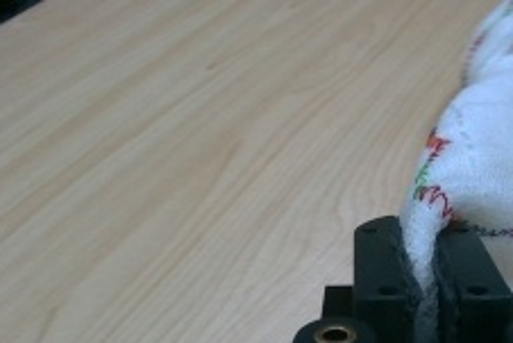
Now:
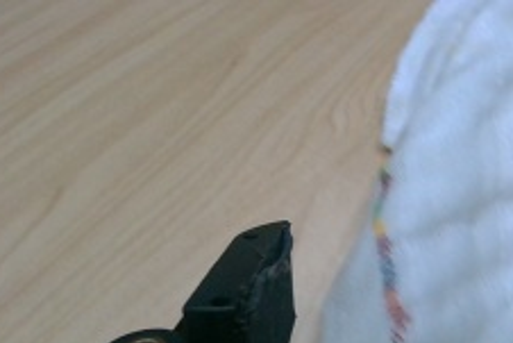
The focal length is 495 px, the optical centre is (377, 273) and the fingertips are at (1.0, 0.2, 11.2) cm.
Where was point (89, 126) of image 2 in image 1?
[82, 235]
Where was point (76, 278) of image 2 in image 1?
out of view
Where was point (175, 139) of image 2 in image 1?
[173, 245]
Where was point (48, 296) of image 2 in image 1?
out of view
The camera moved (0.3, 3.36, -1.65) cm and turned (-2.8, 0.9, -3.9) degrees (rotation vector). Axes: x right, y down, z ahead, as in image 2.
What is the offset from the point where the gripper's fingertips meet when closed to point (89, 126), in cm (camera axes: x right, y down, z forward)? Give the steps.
In image 1: (82, 235)
Lens distortion: small
With the camera's turn undone = (82, 235) rotated by (2.8, -0.9, 3.9) degrees = (74, 189)
Shift in y = 189 - 126 = 63 px
Pixels from centre = 189 - 273 = -84 px
Depth = (focal length * move down - pixels from centre * move ahead) / shift = (495 * 3.36 - (-84) * (-1.65)) / 63 = (1663.2 - 138.6) / 63 = 1524.6 / 63 = 24.2 cm
Right of the camera ≈ -14.3 cm
Down from the camera ≈ -7.2 cm
From the fingertips = (right, down, depth) - fingertips = (-14.3, -7.2, 24.2) - (1.0, 0.2, 11.2) = (-15.3, -7.4, 13.0) cm
Between the fingers? no
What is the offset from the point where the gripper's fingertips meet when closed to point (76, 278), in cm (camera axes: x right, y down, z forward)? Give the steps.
In image 1: out of view, so can't triangulate
Estimated depth ≈ 19.0 cm
Right of the camera = (x - centre x) * depth / focal length = (76 - 377) * 19.0 / 495 = -11.6 cm
Down from the camera = (y - centre y) * depth / focal length = (278 - 273) * 19.0 / 495 = 0.2 cm
From the fingertips = (right, down, depth) - fingertips = (-11.6, 0.2, 19.0) - (1.0, 0.2, 11.2) = (-12.6, 0.0, 7.8) cm
Between the fingers? no
